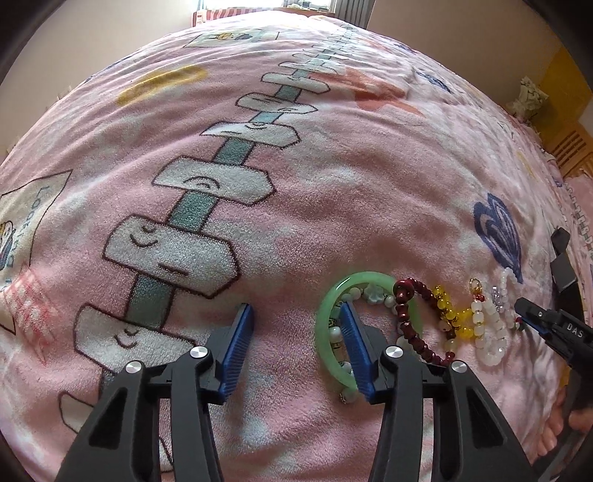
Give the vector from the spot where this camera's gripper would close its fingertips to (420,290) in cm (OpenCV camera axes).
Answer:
(8.8, -1.1, 1.0)

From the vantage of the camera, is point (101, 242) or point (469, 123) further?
point (469, 123)

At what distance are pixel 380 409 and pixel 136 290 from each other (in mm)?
154

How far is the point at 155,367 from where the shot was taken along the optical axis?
7.0 centimetres

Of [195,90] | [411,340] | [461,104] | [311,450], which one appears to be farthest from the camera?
[461,104]

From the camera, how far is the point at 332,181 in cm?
15.8

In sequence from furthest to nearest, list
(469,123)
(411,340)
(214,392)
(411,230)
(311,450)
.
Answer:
(469,123) → (411,230) → (411,340) → (311,450) → (214,392)

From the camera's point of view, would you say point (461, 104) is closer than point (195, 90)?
No

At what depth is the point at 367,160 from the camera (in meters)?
0.175

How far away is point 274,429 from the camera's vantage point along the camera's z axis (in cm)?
9.2

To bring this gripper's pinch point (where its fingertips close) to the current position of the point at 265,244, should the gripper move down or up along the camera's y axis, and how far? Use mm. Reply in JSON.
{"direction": "up", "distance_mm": 41}

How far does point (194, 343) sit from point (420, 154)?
25.4 centimetres

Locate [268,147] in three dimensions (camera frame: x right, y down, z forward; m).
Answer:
(-0.021, -0.084, 0.163)

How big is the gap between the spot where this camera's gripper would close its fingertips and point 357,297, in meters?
0.039

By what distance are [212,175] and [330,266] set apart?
9.9cm

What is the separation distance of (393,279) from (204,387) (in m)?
0.124

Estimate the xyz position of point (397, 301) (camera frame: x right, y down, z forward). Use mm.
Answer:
(62, 28, 127)

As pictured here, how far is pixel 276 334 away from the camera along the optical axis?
0.113m

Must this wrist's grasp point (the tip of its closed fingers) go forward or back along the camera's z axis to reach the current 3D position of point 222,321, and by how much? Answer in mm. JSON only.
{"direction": "back", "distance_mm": 22}

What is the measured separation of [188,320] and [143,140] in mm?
166

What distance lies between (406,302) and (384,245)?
0.136ft

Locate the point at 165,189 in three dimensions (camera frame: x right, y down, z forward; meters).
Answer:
(-0.086, -0.044, 0.130)

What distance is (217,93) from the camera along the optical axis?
0.628 ft

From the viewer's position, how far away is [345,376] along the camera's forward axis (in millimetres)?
110

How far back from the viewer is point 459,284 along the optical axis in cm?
15.3

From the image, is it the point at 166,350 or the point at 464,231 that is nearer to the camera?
the point at 166,350

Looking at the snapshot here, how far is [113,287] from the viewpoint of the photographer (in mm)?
96
